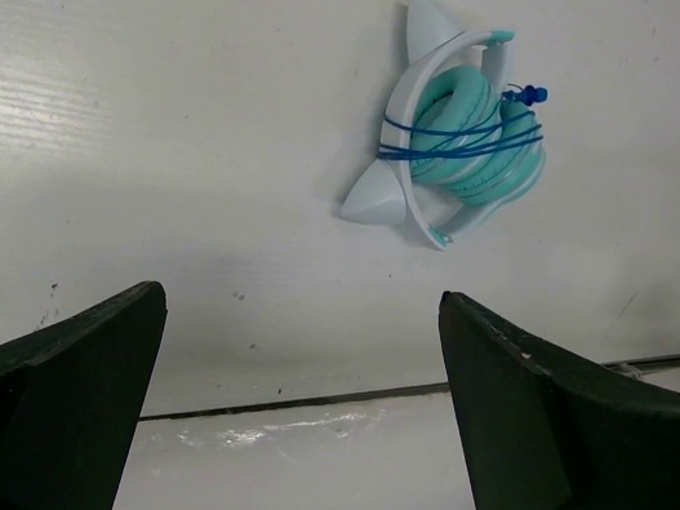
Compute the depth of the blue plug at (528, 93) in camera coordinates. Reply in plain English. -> About 384mm.
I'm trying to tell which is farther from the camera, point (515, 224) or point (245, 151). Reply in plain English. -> Point (515, 224) is the more distant one.
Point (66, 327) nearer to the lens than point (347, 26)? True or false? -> true
